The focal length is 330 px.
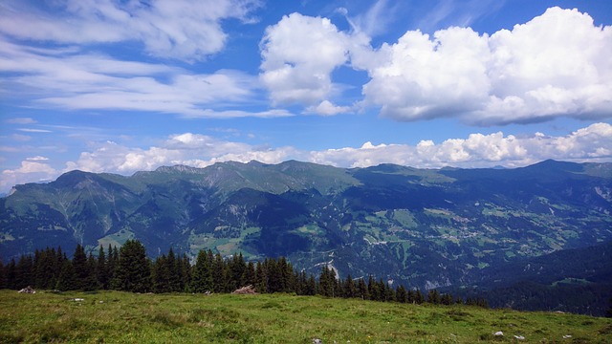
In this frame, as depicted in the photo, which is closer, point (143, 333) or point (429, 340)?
point (143, 333)

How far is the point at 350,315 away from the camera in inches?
1577

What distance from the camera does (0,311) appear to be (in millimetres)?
23641

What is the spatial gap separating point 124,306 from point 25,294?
19768 millimetres

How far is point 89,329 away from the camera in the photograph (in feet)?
64.8

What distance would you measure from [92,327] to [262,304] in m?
29.2

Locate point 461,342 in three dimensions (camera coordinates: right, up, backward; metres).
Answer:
(12.11, -13.31, -25.45)

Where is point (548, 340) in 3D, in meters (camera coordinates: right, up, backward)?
(22.02, -15.33, -29.66)

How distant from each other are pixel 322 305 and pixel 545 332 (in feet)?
87.6

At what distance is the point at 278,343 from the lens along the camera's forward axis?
20.7m

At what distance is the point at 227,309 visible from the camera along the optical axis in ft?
120

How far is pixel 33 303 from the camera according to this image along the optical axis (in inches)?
1183

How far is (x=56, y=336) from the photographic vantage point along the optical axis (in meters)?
18.1

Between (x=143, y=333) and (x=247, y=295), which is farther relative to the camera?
(x=247, y=295)

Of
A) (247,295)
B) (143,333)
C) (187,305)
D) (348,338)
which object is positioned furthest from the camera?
(247,295)

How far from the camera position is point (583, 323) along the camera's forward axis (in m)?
42.7

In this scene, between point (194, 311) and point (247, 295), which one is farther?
point (247, 295)

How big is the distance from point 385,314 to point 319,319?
10860mm

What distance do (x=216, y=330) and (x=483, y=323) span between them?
32649 mm

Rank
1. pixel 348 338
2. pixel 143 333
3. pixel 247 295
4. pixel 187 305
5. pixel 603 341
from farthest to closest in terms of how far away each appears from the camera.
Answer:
pixel 247 295
pixel 187 305
pixel 603 341
pixel 348 338
pixel 143 333

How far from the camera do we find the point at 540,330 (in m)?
35.8

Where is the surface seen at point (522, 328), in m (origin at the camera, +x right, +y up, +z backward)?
(24.51, -17.69, -36.94)

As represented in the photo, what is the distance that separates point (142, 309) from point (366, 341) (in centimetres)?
2172
